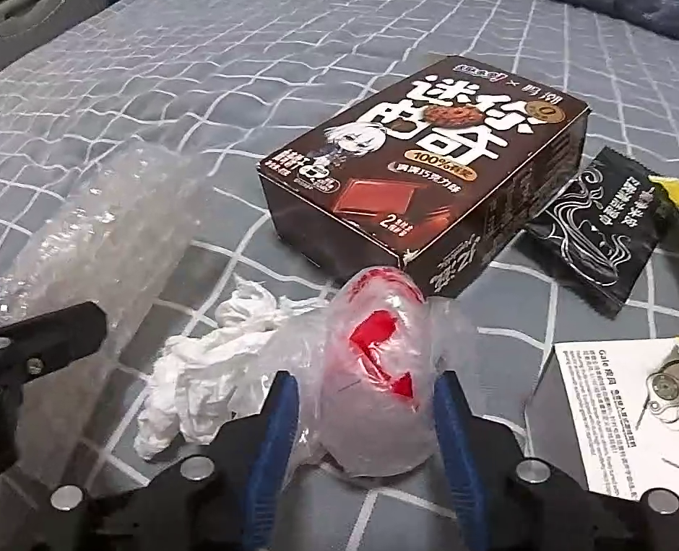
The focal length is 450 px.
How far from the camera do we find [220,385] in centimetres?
14.0

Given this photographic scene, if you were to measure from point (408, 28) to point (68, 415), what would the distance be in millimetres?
470

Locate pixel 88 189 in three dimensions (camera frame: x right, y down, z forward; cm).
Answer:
(-10.1, -3.4, 15.6)

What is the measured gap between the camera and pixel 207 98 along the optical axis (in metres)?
0.324

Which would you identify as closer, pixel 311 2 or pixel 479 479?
pixel 479 479

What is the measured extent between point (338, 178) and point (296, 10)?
1.559ft

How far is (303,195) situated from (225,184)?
0.308 ft

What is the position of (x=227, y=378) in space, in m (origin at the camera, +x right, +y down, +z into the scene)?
(-0.037, 0.034, 0.142)

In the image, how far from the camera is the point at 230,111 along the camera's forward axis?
0.998ft

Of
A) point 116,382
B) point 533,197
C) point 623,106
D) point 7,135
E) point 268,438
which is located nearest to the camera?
point 268,438

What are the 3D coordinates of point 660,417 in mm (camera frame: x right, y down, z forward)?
(89, 40, 97)

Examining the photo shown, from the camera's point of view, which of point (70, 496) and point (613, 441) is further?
point (613, 441)

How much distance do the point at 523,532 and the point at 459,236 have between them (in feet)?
0.368

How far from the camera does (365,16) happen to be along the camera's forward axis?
0.478 metres

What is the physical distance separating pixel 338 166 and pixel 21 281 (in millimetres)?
131

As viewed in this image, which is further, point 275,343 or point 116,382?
point 116,382

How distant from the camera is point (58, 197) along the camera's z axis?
0.842 feet

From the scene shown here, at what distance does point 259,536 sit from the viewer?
6.9 cm

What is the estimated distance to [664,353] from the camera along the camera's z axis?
11.3 cm

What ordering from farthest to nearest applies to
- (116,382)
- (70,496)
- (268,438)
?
(116,382) → (268,438) → (70,496)

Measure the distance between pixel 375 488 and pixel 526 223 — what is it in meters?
0.136

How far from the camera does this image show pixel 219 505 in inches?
2.70

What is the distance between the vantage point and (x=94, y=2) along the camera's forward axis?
0.761 meters
